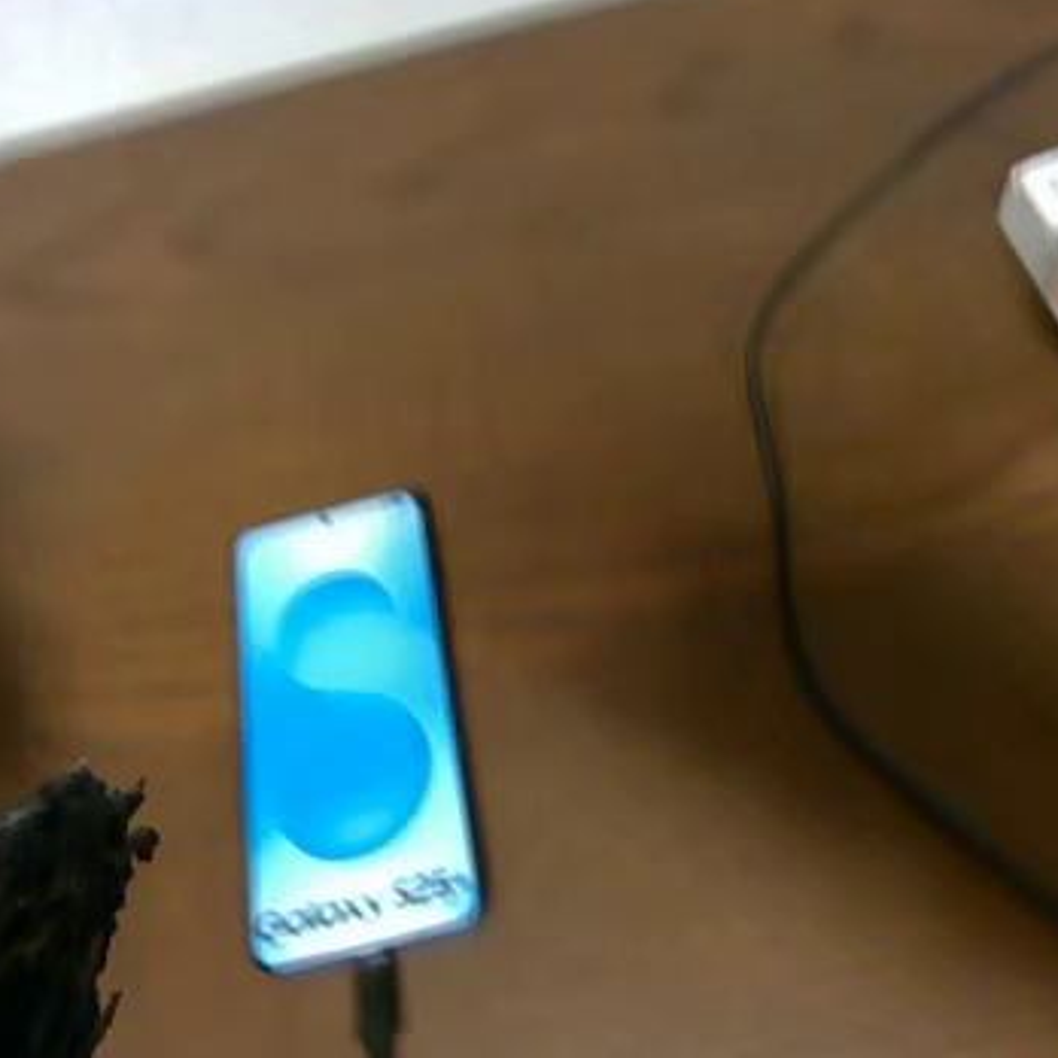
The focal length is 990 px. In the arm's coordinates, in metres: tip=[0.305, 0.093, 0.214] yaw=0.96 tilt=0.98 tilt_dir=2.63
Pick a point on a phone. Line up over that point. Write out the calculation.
Phone: pixel (363, 858)
Going straight down, the gripper lands at: (700, 1021)
Offset right in the image ≈ -0.103 m
Offset up in the image ≈ 0.045 m
Image right, in the arm's axes = (cos(yaw), sin(yaw)) = (cos(0.96), sin(0.96)) = (0.574, 0.819)
Image up, in the arm's axes = (-sin(yaw), cos(yaw)) = (-0.819, 0.574)
Move = offset right × image right + offset up × image up = -0.103 × (0.574, 0.819) + 0.045 × (-0.819, 0.574) = (-0.096, -0.059) m
New position = tip + move = (0.305, 0.093) + (-0.096, -0.059) = (0.209, 0.034) m
Distance to move = √((-0.096)² + (-0.059)²) = 0.113 m
Lined up before moving (within 0.02 m)? 0.113 ≥ 0.02, so no
